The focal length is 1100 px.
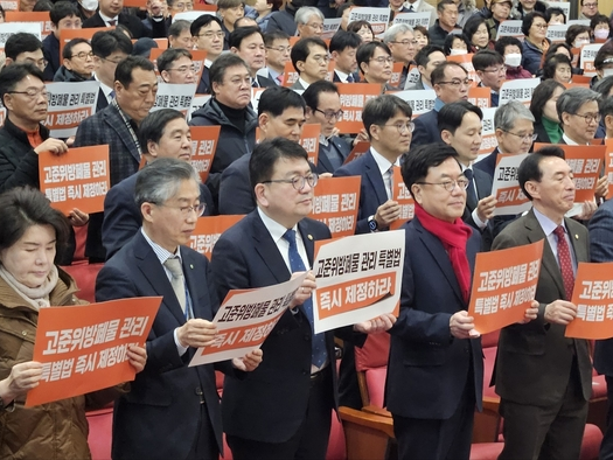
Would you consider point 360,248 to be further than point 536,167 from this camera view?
No

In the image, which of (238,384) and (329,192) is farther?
(329,192)

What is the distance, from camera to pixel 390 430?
4.80 m

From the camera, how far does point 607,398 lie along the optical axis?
5.46 metres

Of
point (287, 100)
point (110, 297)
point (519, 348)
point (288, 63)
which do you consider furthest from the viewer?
point (288, 63)

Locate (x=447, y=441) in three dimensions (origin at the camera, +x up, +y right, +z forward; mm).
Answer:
(-843, 562, 4353)

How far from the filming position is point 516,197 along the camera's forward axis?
18.2 feet

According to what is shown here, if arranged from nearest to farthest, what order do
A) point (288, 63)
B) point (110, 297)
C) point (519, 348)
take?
point (110, 297) < point (519, 348) < point (288, 63)

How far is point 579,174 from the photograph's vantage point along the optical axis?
5848mm

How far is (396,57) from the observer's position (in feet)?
32.5

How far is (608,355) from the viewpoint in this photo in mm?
4971

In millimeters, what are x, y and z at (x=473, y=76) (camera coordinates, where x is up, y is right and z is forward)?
(1299, 1412, 9253)

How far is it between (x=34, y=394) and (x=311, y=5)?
10.2 m

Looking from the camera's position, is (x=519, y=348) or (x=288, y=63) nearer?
(x=519, y=348)

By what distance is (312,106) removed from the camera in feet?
20.5

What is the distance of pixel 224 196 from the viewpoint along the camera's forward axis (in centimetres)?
504

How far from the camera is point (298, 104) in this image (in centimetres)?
551

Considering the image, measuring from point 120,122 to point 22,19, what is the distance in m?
4.48

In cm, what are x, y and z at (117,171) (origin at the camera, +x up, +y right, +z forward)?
(31, -100, 581)

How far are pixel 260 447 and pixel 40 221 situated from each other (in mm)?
1229

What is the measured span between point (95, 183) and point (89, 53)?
2.97 metres

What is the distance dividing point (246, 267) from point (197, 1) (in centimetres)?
998

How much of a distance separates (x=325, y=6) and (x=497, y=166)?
7.89m
